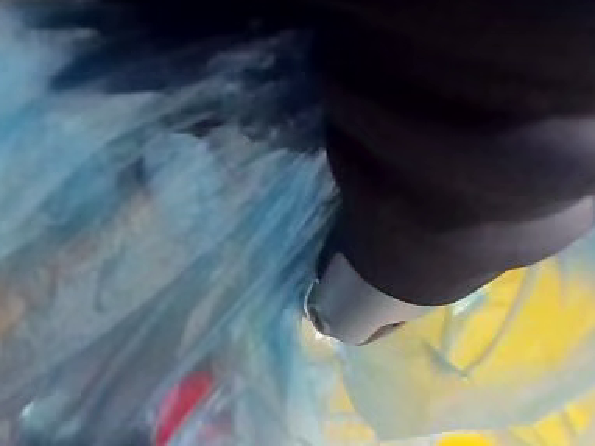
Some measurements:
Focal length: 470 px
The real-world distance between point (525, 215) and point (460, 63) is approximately 30 millimetres.
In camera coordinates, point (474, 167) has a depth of 77 millimetres.
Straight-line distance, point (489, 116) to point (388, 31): 20 millimetres.
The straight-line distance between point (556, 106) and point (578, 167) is 11 millimetres.
